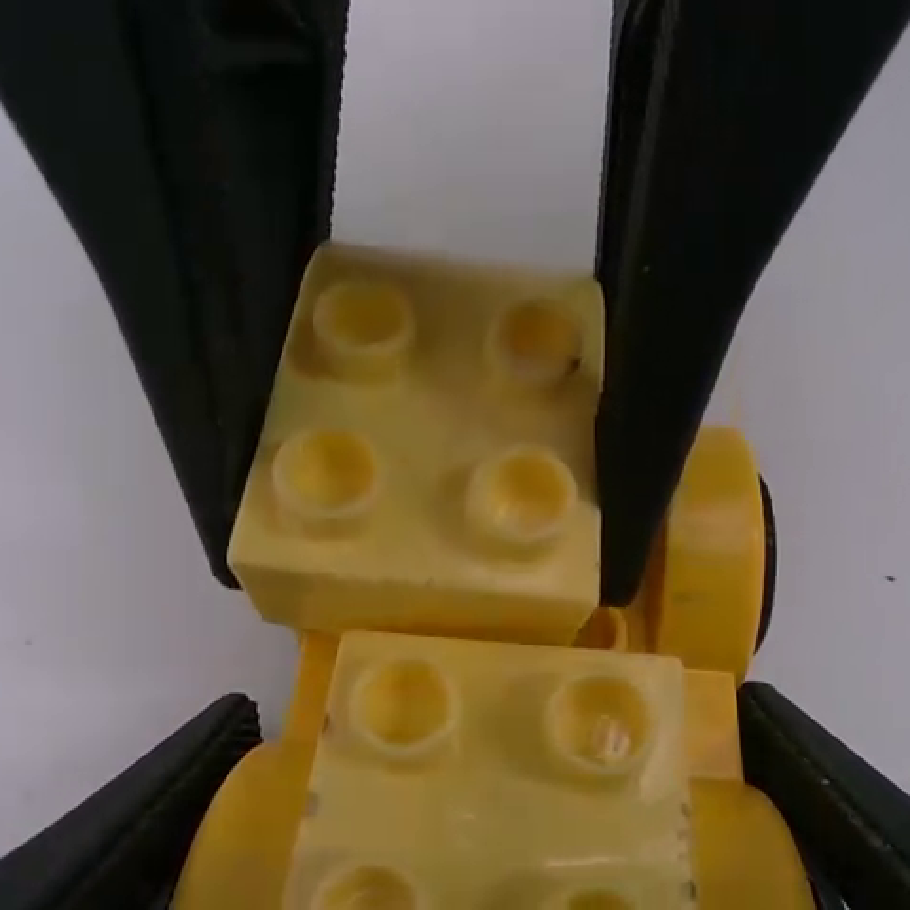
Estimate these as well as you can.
| distance from fingertips to the light yellow block located at (419, 501) | 0.041 m |
